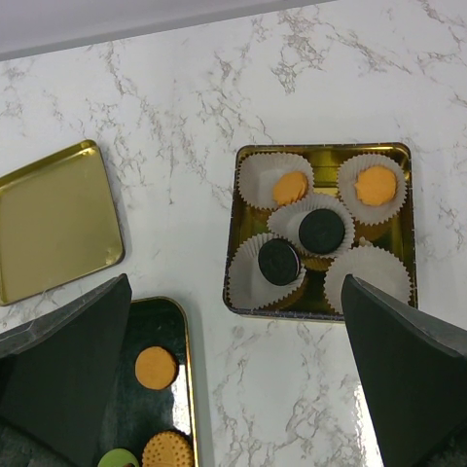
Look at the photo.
**how wide would u say the square tin is
Use cm. No need to be exact.**
17 centimeters

**Between the square tin and the gold lid, which is further from where the shot was taken?**
the gold lid

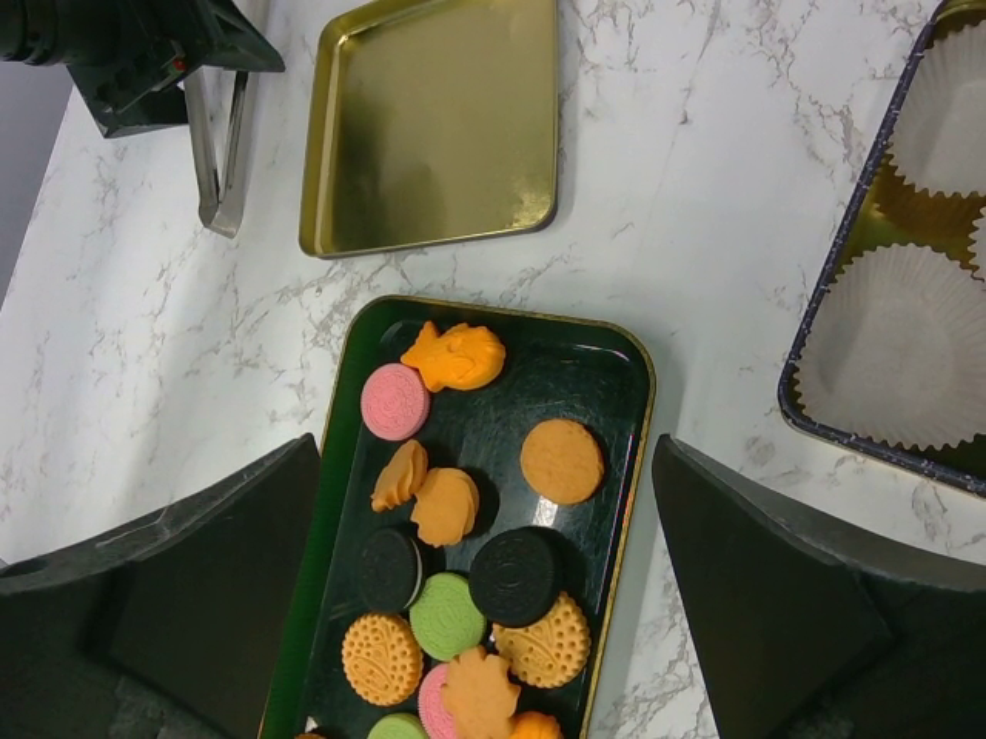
**how wide would u say one of the cookies is
Use cm. No need to be exact.**
4 centimeters

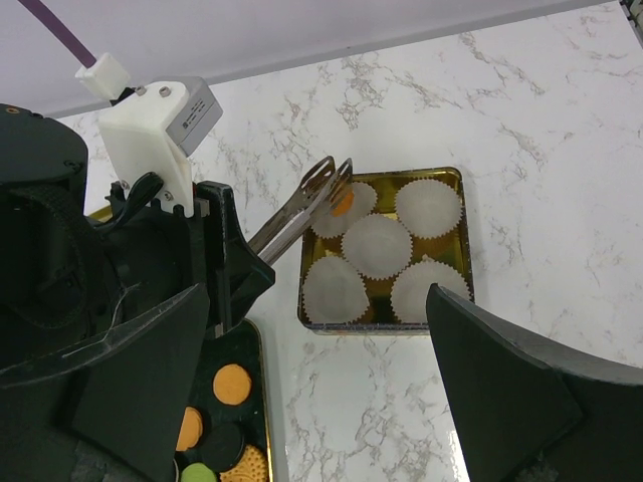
**how wide would u say the pleated paper cups is
Use cm. No need to be exact.**
7 centimeters

